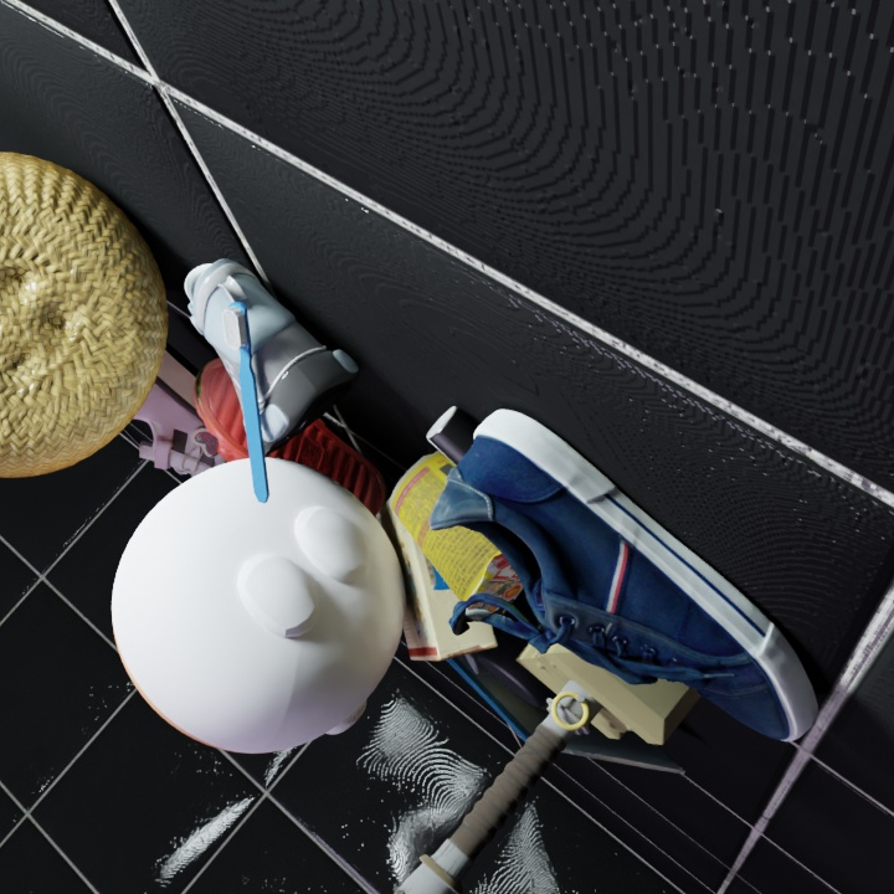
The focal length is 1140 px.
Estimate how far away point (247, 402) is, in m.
0.87
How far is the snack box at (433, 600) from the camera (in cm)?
106.1
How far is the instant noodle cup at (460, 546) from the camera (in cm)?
90.4
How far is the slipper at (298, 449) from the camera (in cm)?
115.4
